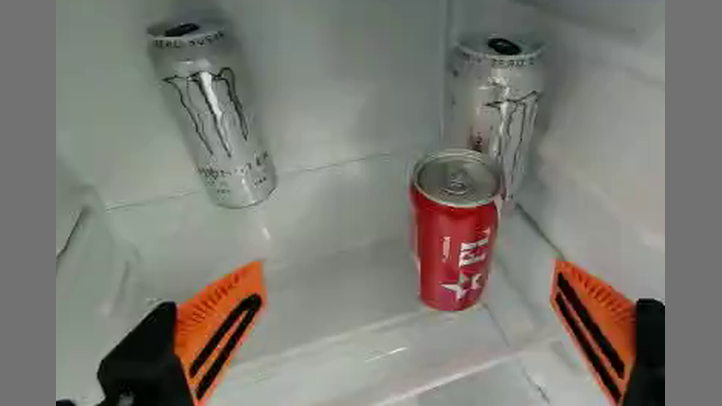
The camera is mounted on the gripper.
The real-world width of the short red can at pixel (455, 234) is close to 4.7 centimetres.
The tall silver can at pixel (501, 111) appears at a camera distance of 23.4 centimetres.
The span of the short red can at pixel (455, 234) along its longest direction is 10.8 centimetres.
